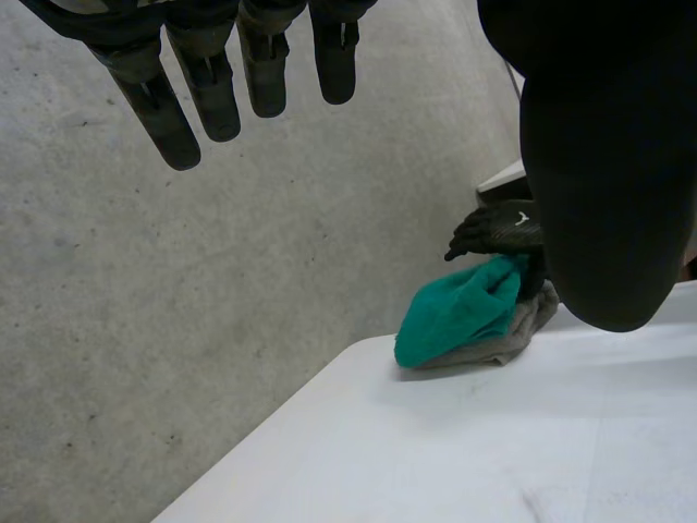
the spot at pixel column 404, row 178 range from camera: 1.313 m.
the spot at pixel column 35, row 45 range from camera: 0.624 m.
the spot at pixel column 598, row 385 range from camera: 0.447 m.
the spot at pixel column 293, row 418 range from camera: 0.706 m.
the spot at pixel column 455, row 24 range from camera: 1.984 m.
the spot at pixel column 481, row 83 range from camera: 2.059 m.
